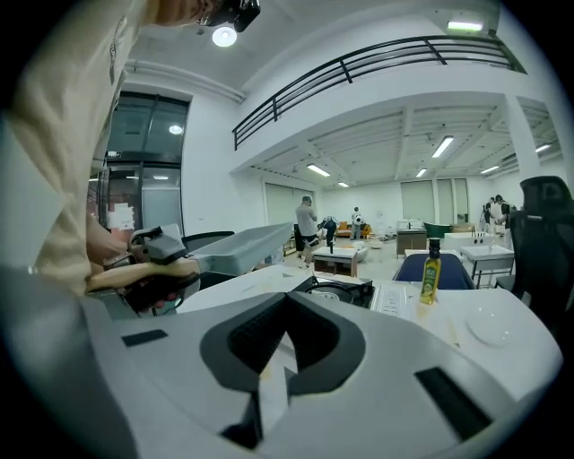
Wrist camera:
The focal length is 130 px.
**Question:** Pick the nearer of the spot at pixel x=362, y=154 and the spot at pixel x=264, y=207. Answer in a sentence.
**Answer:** Of the spot at pixel x=362, y=154 and the spot at pixel x=264, y=207, the shallower in depth is the spot at pixel x=362, y=154.

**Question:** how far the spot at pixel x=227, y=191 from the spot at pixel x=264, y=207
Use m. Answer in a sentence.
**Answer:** The Euclidean distance from the spot at pixel x=227, y=191 to the spot at pixel x=264, y=207 measures 1.3 m.

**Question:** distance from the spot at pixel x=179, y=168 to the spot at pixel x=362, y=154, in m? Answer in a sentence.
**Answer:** The direct distance between the spot at pixel x=179, y=168 and the spot at pixel x=362, y=154 works out to 4.6 m.

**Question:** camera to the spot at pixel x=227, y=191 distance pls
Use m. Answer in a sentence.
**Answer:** In this image, the depth of the spot at pixel x=227, y=191 is roughly 3.2 m.

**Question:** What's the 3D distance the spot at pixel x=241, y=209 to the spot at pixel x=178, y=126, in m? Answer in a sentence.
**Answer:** The direct distance between the spot at pixel x=241, y=209 and the spot at pixel x=178, y=126 works out to 2.8 m.

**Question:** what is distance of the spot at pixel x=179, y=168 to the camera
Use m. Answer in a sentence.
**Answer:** Measured from the camera, the spot at pixel x=179, y=168 is 2.5 m away.

